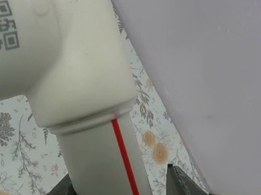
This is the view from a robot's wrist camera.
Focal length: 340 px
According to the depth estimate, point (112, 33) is 0.101 m from the camera.
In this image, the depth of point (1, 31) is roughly 0.079 m.
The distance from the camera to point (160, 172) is 0.624 m.
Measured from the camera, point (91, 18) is 0.096 m away.
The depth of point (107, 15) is 0.102 m.
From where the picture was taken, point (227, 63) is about 0.522 m away.
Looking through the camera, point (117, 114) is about 0.101 m away.
